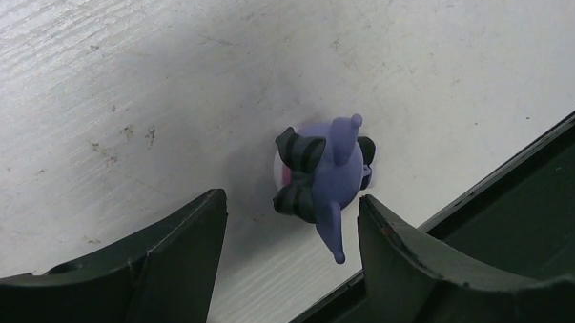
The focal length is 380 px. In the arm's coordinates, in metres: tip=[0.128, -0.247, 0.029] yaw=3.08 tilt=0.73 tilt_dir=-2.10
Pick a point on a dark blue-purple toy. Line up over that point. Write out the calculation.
Dark blue-purple toy: at (324, 174)
Where the gripper would land: (290, 200)
Error right in the image: about 0.005 m
Error up in the image: about 0.015 m
Image right, in the arm's axes = (cos(yaw), sin(yaw)) = (cos(3.08), sin(3.08)) = (-0.998, 0.062)
Image up, in the arm's axes = (-sin(yaw), cos(yaw)) = (-0.062, -0.998)
Move = error right * image right + error up * image up = 0.005 * (-0.998, 0.062) + 0.015 * (-0.062, -0.998) = (-0.006, -0.015) m
Goal = tip + move = (0.128, -0.247) + (-0.006, -0.015) = (0.122, -0.262) m
Distance to move = sqrt((-0.006)^2 + (-0.015)^2) = 0.016 m
Lined up before the move (within 0.02 m)? 0.016 < 0.02, so yes
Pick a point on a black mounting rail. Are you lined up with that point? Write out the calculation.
Black mounting rail: at (534, 211)
Where the gripper would land: (290, 200)
Error right in the image: about 0.164 m
Error up in the image: about -0.034 m
Image right, in the arm's axes = (cos(yaw), sin(yaw)) = (cos(3.08), sin(3.08)) = (-0.998, 0.062)
Image up, in the arm's axes = (-sin(yaw), cos(yaw)) = (-0.062, -0.998)
Move = error right * image right + error up * image up = 0.164 * (-0.998, 0.062) + (-0.034) * (-0.062, -0.998) = (-0.162, 0.044) m
Goal = tip + move = (0.128, -0.247) + (-0.162, 0.044) = (-0.034, -0.203) m
Distance to move = sqrt((-0.162)^2 + 0.044^2) = 0.168 m
Lined up (within 0.02 m)? 0.168 >= 0.02, so no
